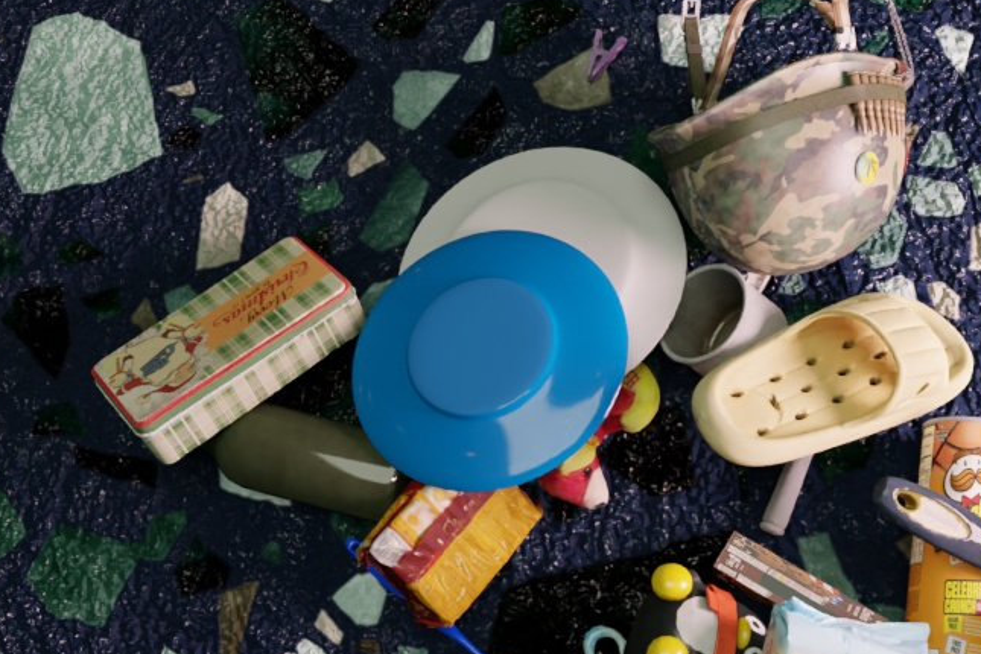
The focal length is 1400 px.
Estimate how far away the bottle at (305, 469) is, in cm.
112.3
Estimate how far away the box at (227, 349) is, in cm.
112.6
